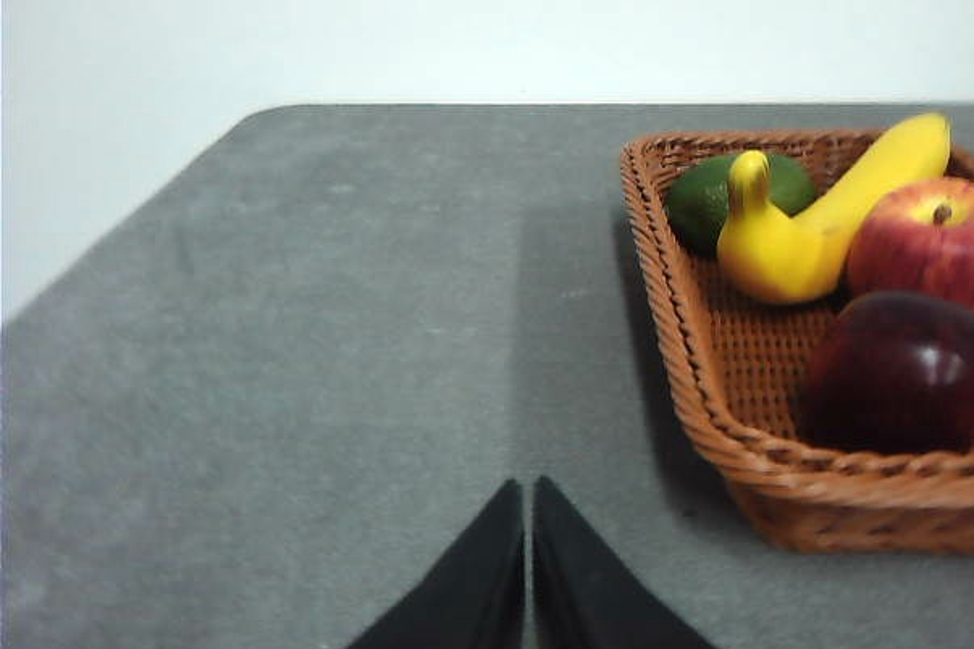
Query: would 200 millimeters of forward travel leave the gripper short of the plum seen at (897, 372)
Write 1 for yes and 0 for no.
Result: 0
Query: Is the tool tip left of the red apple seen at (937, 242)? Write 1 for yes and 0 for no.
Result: 1
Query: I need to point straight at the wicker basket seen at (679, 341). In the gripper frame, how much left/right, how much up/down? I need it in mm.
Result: Right by 52 millimeters, down by 26 millimeters
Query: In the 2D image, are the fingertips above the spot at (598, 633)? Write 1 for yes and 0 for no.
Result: 1
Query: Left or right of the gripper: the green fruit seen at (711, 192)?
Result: Right
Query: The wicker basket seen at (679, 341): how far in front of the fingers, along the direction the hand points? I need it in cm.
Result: ~13.6 centimeters
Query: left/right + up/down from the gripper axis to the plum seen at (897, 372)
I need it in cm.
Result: Right by 12.4 centimeters, down by 3.2 centimeters
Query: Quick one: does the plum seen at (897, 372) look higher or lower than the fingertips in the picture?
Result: Higher
